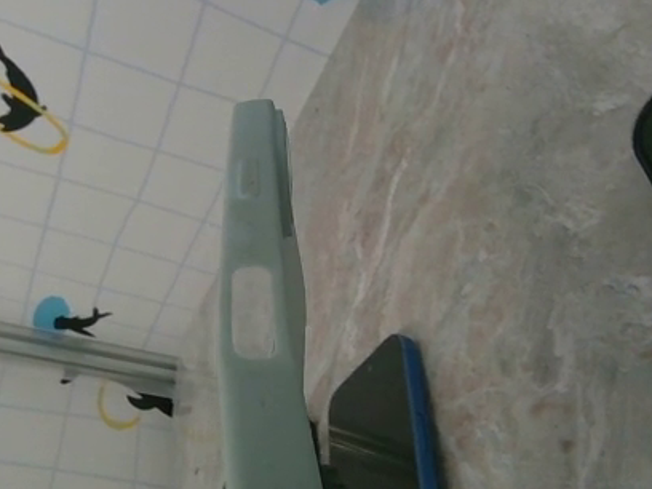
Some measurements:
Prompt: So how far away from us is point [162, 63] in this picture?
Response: 52.9 cm

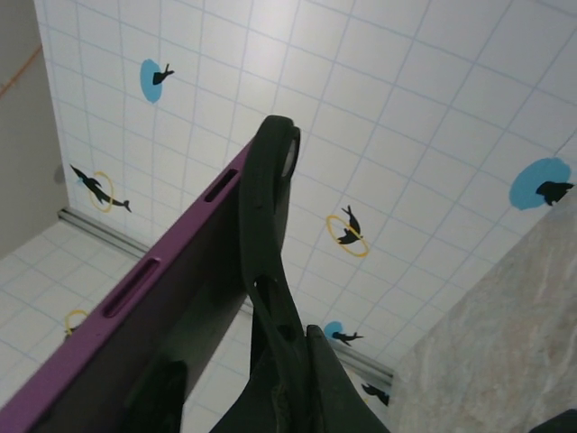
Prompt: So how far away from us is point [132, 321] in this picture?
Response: 7.7 cm

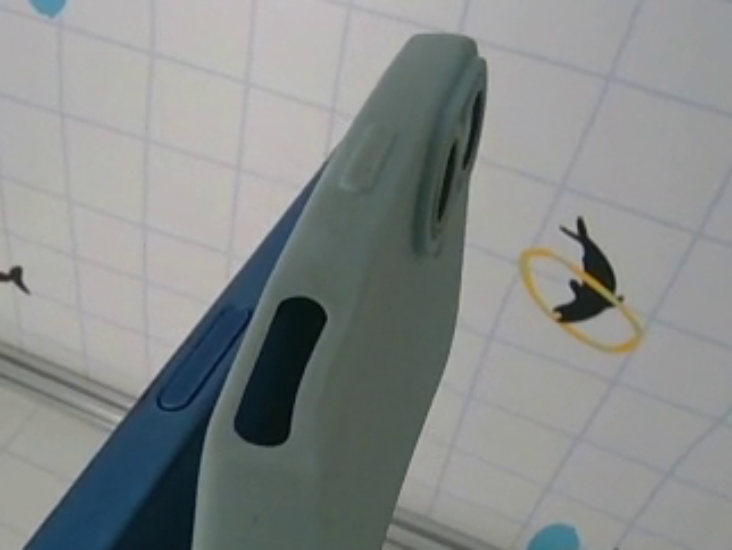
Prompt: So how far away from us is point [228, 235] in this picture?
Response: 74.7 cm

